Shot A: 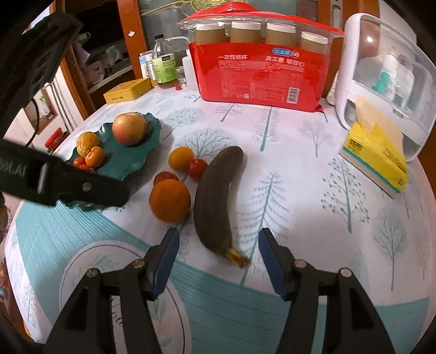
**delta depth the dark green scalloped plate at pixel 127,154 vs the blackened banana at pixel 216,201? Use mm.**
97 millimeters

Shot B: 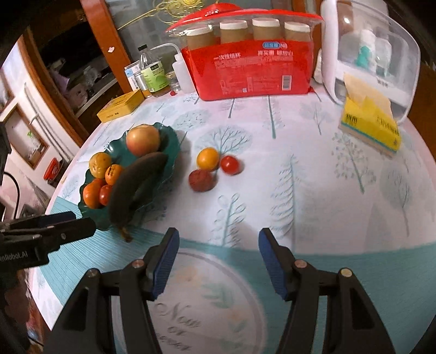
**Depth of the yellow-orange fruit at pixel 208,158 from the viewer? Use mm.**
232 millimeters

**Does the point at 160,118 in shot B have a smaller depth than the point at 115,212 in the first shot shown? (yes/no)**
No

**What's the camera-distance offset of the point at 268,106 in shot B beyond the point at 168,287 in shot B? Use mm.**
153 millimeters

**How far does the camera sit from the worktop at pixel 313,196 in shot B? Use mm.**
195 millimeters

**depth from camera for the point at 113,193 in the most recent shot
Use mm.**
193 millimeters

